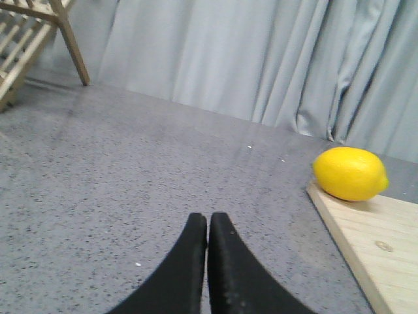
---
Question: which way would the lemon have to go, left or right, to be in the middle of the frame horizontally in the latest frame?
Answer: left

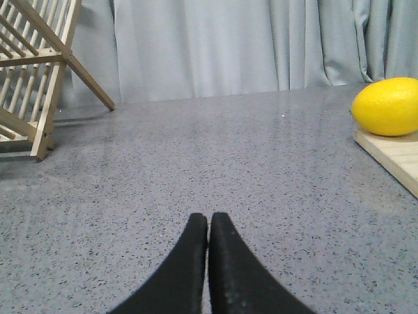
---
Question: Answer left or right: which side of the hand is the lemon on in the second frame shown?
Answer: right

